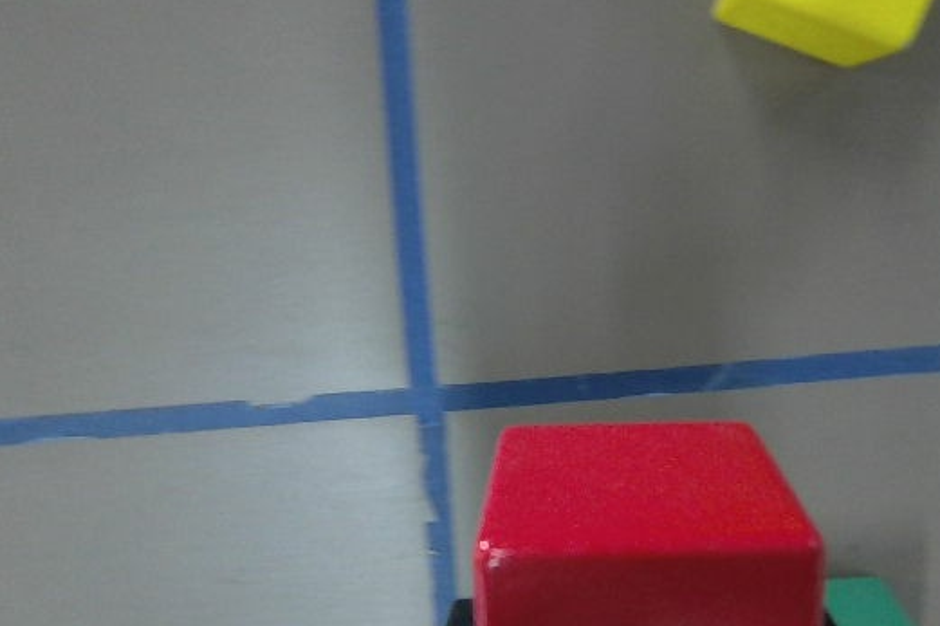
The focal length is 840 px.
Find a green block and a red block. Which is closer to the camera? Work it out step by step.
Green block: at (865, 610), depth ~ 28.7 cm
Red block: at (648, 554), depth ~ 11.6 cm
Comparison: 11.6 < 28.7
Closer to the camera: red block
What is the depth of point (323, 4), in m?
0.270
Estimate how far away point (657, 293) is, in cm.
28.9
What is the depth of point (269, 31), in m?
0.272
